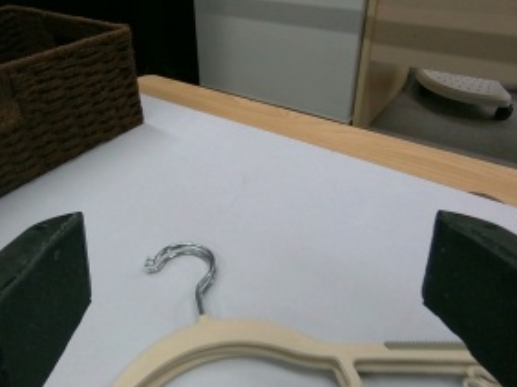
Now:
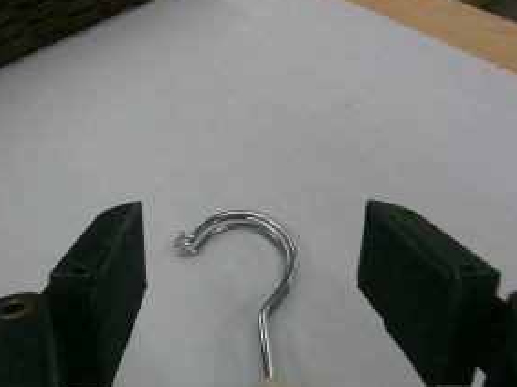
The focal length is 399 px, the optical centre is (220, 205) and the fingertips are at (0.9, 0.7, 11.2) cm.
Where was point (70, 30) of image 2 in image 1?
[65, 159]
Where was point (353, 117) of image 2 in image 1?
[248, 189]
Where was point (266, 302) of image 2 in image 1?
[200, 287]
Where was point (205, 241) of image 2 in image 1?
[164, 263]
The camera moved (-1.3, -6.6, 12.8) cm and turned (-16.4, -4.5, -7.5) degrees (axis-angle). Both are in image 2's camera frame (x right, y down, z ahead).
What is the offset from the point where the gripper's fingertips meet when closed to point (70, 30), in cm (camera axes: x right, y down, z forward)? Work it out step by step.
Same point in image 1: (65, 159)
Lens distortion: small
Without the rotation = (65, 159) rotated by (16.4, 4.5, 7.5) degrees = (104, 19)
Parallax in x = 104 - 70 = 34 px
Pixels from centre = 104 - 220 = -116 px
Depth = (focal length × move right - pixels from centre × move ahead) / parallax = (399 × (-1.3) - (-116) × 12.8) / 34 = (-518.7 - (-1484.8)) / 34 = 966.1 / 34 = 28.4 cm
Right of the camera ≈ -10.8 cm
Down from the camera ≈ -12.6 cm
Offset = (right, down, depth) - fingertips = (-10.8, -12.6, 28.4) - (0.9, 0.7, 11.2) = (-11.7, -13.3, 17.2) cm
Would the fingertips close on that exact spot? no
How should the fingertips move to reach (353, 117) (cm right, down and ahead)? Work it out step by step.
Same point in image 1: (248, 189)
Lens distortion: small
Without the rotation = (248, 189) rotated by (16.4, 4.5, 7.5) degrees = (292, 76)
Parallax in x = 292 - 353 = -61 px
Pixels from centre = 292 - 220 = 72 px
Depth = (focal length × move right - pixels from centre × move ahead) / parallax = (399 × (-1.3) - 72 × 12.8) / (-61) = (-518.7 - 921.6) / (-61) = -1440.3 / (-61) = 23.6 cm
Right of the camera = (x - centre x) × depth / focal length = (353 - 220) × 23.6 / 399 = 7.9 cm
Down from the camera = (y - centre y) × depth / focal length = (117 - 205) × 23.6 / 399 = -5.2 cm
Offset = (right, down, depth) - fingertips = (7.9, -5.2, 23.6) - (0.9, 0.7, 11.2) = (7.0, -5.9, 12.4) cm
Would the fingertips close on that exact spot? no
